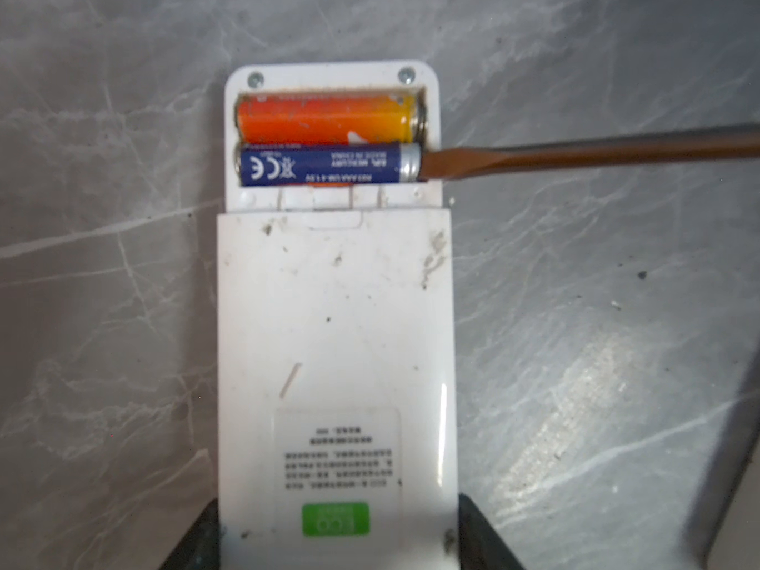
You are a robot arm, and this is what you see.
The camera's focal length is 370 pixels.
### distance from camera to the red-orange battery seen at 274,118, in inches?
around 3.5 inches

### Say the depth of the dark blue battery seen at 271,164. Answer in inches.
around 3.5 inches

